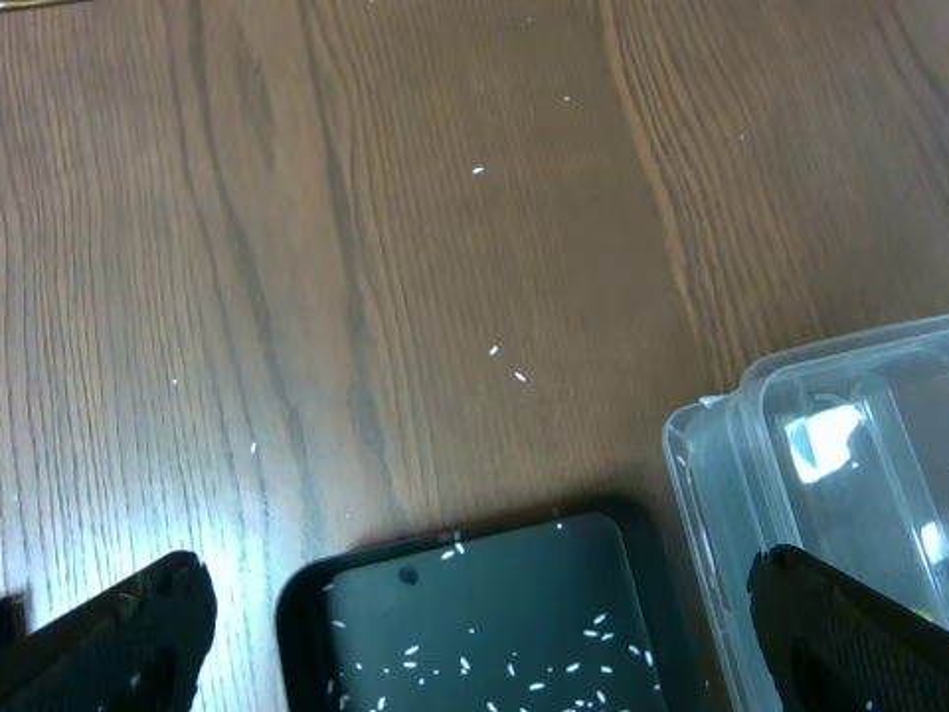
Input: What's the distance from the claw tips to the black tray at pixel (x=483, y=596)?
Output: Around 25.3 centimetres to the black tray at pixel (x=483, y=596).
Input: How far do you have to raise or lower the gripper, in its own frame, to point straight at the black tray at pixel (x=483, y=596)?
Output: The gripper's vertical error to the black tray at pixel (x=483, y=596), expressed in its own frame, is 18.4 centimetres down.
